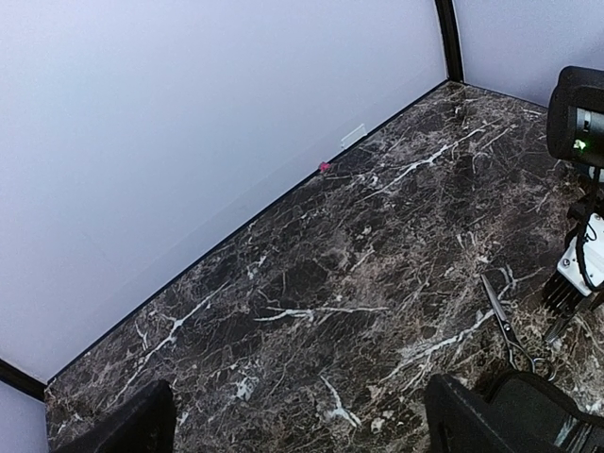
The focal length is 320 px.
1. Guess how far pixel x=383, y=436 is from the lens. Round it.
I'd estimate 10 in.
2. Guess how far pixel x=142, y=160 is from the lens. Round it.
I'd estimate 17 in.
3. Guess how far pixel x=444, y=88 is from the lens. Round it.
I'd estimate 25 in.
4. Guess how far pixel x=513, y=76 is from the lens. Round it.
I'd estimate 22 in.
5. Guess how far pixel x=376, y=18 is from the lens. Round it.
I'd estimate 20 in.
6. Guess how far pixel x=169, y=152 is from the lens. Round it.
I'd estimate 18 in.
